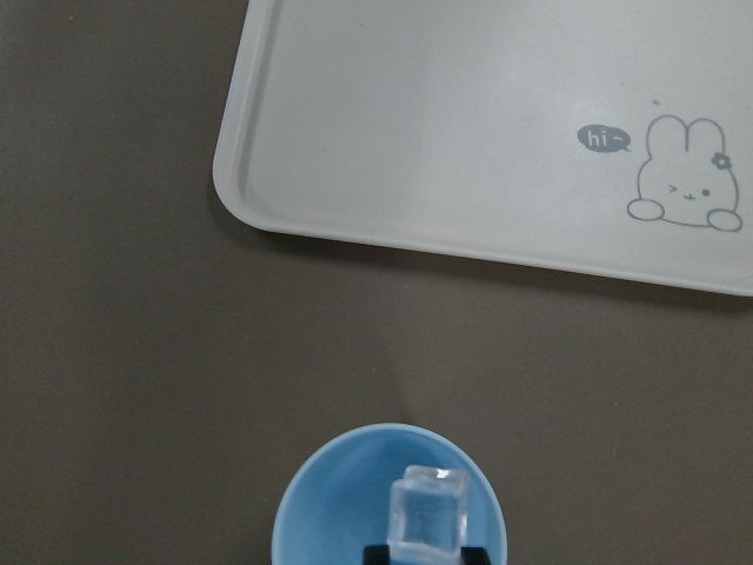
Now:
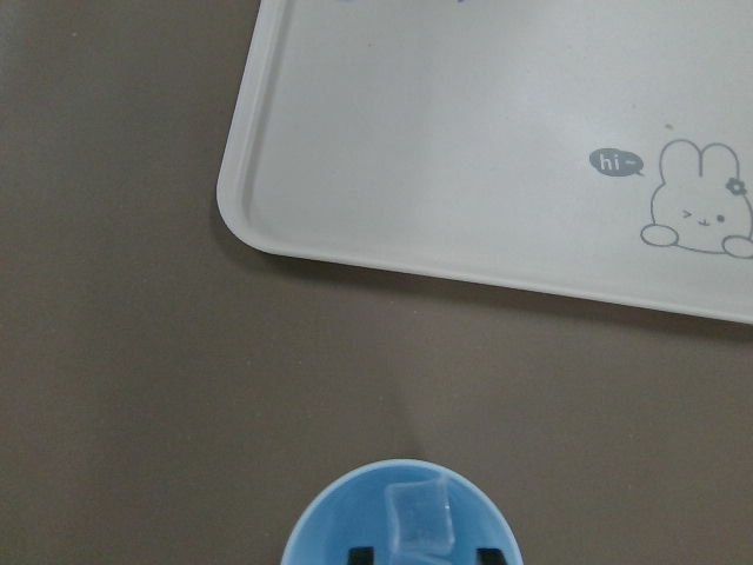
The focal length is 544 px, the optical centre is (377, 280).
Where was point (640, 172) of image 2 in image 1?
[627, 148]
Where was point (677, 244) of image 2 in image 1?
[662, 218]
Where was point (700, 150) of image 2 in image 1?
[687, 125]
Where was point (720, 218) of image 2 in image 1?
[705, 192]
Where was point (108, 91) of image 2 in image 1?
[105, 73]
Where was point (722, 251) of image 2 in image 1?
[707, 224]
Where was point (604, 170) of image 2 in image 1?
[591, 146]
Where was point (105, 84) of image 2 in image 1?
[101, 66]
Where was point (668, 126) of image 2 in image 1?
[655, 102]
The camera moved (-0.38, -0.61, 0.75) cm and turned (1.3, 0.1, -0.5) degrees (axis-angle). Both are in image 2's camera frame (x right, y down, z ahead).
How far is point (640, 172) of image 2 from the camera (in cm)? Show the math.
Same point in image 1: (627, 148)
Lens distortion: small
Corrected for the turn = (627, 148) rotated by (-1.3, -0.1, 0.5) degrees = (626, 163)
Shift in x = 626 - 640 = -14 px
Pixels from centre = 626 - 377 = 249 px
Depth = (focal length * move right - pixels from centre * move ahead) / shift = (544 * (-0.38) - 249 * 0.75) / (-14) = (-206.72 - 186.75) / (-14) = -393.47 / (-14) = 28.1 cm
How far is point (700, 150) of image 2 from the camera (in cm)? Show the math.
Same point in image 1: (687, 125)
Lens distortion: small
Corrected for the turn = (687, 125) rotated by (-1.3, -0.1, 0.5) degrees = (685, 141)
Shift in x = 685 - 700 = -15 px
Pixels from centre = 685 - 377 = 308 px
Depth = (focal length * move right - pixels from centre * move ahead) / shift = (544 * (-0.38) - 308 * 0.75) / (-15) = (-206.72 - 231) / (-15) = -437.72 / (-15) = 29.2 cm
